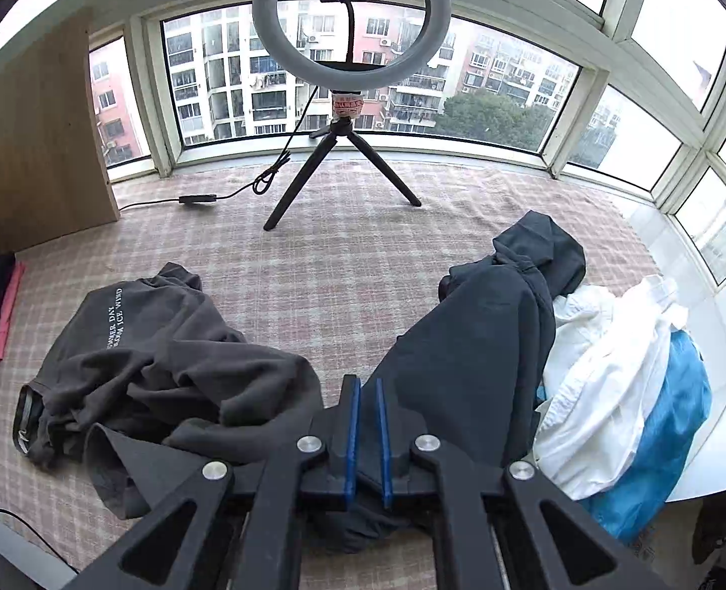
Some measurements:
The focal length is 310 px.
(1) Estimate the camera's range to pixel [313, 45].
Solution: About 40.6 centimeters
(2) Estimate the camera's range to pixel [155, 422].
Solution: About 21.6 centimeters
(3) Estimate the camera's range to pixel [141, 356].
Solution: About 22.1 centimeters
